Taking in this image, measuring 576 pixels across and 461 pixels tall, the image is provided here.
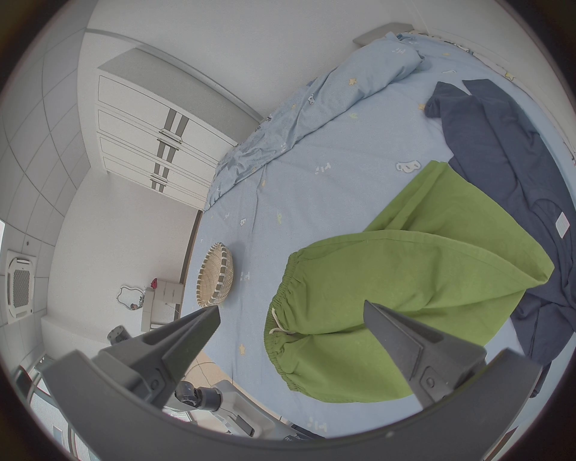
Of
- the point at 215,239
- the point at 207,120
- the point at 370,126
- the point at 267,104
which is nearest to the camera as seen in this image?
the point at 370,126

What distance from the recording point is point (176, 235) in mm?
2603

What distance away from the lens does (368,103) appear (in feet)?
1.24

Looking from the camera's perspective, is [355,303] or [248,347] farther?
[248,347]

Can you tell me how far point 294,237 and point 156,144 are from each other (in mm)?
1720

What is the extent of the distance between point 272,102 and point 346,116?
4.176ft

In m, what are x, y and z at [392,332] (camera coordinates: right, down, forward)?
(0.051, 0.049, 0.057)

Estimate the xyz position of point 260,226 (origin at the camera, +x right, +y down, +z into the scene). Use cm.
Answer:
(-9.5, -1.5, 55.0)

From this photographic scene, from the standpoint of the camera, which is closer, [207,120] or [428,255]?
[428,255]

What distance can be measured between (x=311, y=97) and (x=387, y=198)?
0.54m

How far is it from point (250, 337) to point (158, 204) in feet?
9.04

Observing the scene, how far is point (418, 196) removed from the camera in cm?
21.0

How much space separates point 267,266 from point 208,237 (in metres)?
0.67

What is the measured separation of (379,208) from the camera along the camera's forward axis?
28.1 centimetres

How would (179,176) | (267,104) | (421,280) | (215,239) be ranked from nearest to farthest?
(421,280) → (215,239) → (267,104) → (179,176)

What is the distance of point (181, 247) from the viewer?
271.3 centimetres

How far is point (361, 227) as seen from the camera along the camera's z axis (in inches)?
11.66

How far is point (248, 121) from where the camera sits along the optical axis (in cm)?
135.8

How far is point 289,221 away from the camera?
45.3cm

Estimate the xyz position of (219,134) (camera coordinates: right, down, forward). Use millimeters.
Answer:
(-572, -812, 1113)

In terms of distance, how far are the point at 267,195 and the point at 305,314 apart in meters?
0.45

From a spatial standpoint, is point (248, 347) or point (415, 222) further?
point (248, 347)

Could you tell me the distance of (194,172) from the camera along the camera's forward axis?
1.53 m
